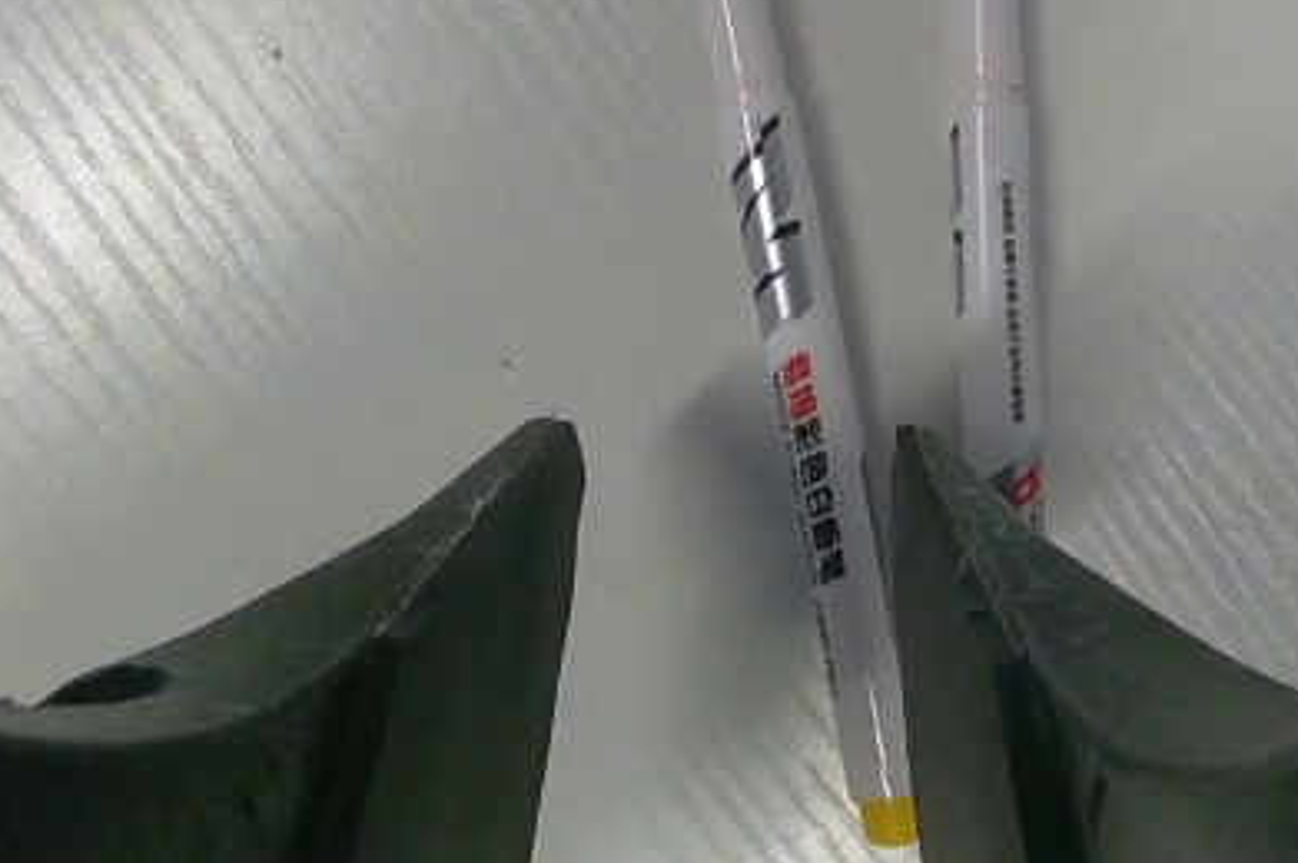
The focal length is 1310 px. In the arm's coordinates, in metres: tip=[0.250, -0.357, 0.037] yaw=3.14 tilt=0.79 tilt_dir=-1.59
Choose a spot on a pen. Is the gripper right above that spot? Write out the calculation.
Pen: pixel (765, 144)
Where the gripper would land: (796, 433)
Gap right in the picture ~ -0.004 m
Gap up in the picture ~ 0.038 m
Picture right, in the arm's axes = (cos(yaw), sin(yaw)) = (cos(3.14), sin(3.14)) = (-1.000, 0.002)
Picture up, in the arm's axes = (-sin(yaw), cos(yaw)) = (-0.002, -1.000)
Move = gap right * picture right + gap up * picture up = -0.004 * (-1.000, 0.002) + 0.038 * (-0.002, -1.000) = (0.004, -0.038) m
Target = tip + move = (0.250, -0.357) + (0.004, -0.038) = (0.254, -0.395) m
Distance to move = sqrt(0.004**2 + (-0.038)**2) = 0.038 m
Lined up (within 0.02 m)? 0.038 >= 0.02, so no
